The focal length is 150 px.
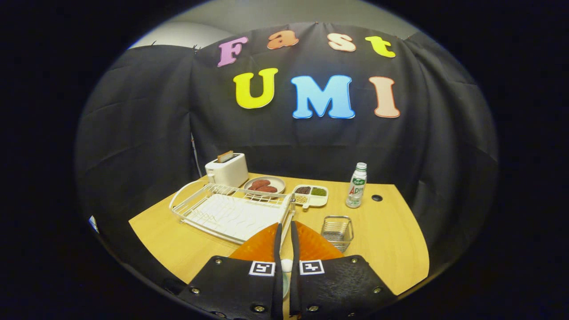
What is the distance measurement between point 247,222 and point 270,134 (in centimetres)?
60.7

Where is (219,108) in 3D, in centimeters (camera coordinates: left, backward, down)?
(48.4, -86.4, -46.0)

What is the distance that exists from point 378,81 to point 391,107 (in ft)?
0.635

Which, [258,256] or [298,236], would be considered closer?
[258,256]

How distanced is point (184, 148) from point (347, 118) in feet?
3.719

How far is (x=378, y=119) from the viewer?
66.1cm

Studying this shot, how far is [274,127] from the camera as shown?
0.837 metres

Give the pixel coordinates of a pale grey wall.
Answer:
(284, 13)

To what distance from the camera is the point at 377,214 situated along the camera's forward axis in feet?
1.452

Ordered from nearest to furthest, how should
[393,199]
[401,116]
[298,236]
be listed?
[298,236]
[393,199]
[401,116]

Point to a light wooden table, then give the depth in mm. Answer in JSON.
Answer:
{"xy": [391, 240], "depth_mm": 301}

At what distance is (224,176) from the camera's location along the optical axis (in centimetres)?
59.2

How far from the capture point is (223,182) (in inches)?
23.30

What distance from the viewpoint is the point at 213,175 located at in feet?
1.864

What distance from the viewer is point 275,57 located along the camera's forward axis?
65.6 centimetres

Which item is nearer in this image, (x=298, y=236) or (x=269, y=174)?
(x=298, y=236)

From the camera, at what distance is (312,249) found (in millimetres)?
87

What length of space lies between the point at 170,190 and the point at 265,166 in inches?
29.62

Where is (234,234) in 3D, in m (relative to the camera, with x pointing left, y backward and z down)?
(0.168, -0.381, 0.244)
